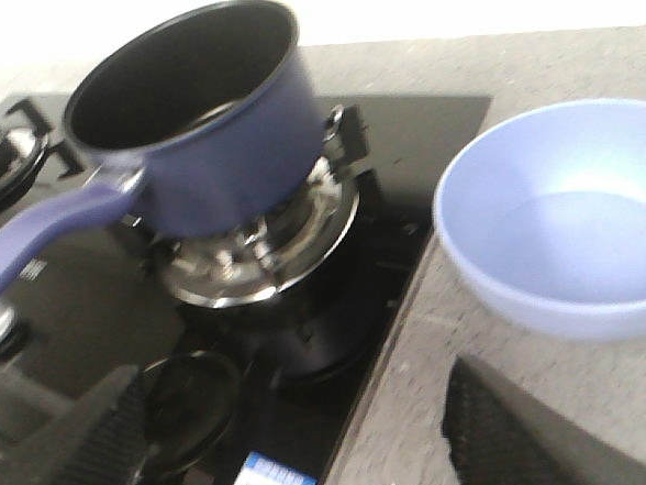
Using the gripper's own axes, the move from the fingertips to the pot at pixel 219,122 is 41 mm to the left, 34 mm up and 200 mm forward.
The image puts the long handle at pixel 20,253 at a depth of 266 mm.
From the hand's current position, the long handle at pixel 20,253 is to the left.
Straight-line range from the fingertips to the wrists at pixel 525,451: 49 mm.
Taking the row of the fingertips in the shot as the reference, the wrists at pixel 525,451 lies below it.
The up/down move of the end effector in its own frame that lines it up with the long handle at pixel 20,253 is 23 mm down.
